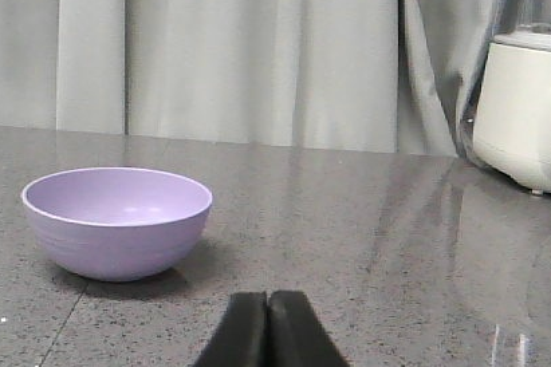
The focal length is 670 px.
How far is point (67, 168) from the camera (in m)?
0.756
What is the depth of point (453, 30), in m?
0.949
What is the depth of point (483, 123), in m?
0.855
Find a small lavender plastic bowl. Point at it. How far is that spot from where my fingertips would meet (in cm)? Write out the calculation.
Where the fingertips would meet: at (271, 341), depth ≈ 12.0 cm
Small lavender plastic bowl: at (93, 228), depth ≈ 42.6 cm
Ahead = object depth − fingertip depth = 42.6 − 12.0 = 30.6 cm
Right of the fingertips ≈ -11.3 cm
Down from the fingertips ≈ 0.4 cm
Distance = √(ahead² + right² + down²) = √(30.6² + (-11.3)² + 0.4²) = 32.6 cm
